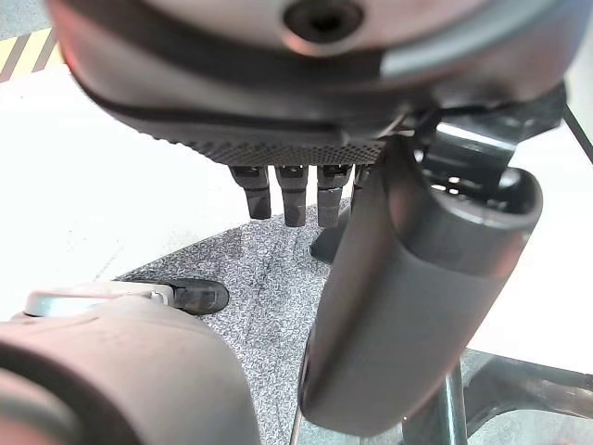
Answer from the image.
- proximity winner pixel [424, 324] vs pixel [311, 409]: pixel [424, 324]
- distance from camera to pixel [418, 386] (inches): 3.2
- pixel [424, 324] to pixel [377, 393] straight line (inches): 1.1
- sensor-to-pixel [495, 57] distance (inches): 1.9
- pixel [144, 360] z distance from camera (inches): 4.3
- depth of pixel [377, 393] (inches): 3.3
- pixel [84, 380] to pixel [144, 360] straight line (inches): 0.9
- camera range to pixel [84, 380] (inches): 3.4
